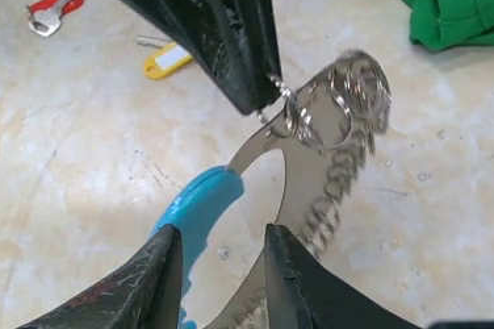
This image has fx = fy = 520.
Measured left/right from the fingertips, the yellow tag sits 4.9 cm left.
